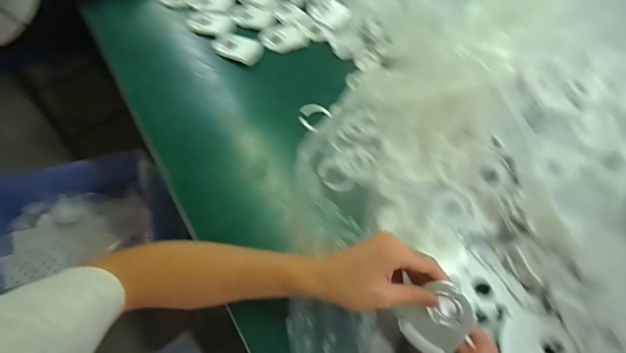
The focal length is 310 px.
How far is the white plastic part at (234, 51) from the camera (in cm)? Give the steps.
Edges: (214, 39), (261, 57)
Real size ≈ 9.5 cm
Size in pixels = √((261 − 214)² + (57 − 39)²) = 50 px
Depth = focal length × real size / size in pixels = 310 × 9.5 / 50 = 58.9 cm
